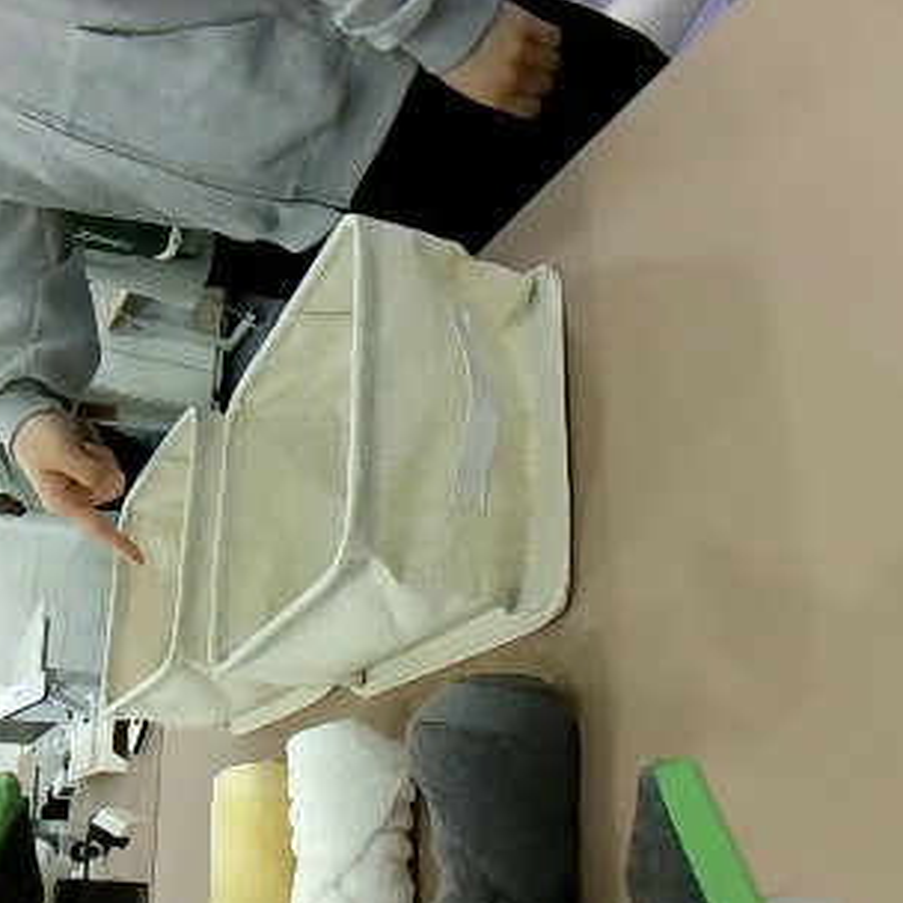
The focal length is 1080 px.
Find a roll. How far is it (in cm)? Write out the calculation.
Location: (354, 892)
Endpoints: (292, 895), (414, 895)
Size in pixels = 414 - 292 = 122 px
True size ≈ 7.4 cm
Depth = focal length × true size / size in pixels = 1080 × 7.4 / 122 = 65.5 cm
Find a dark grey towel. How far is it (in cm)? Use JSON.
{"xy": [491, 744], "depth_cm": 50.8}
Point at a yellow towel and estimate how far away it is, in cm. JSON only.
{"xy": [248, 791], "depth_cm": 82.3}
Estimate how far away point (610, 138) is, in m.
0.60
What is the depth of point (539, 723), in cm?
51.2
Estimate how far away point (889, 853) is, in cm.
34.3
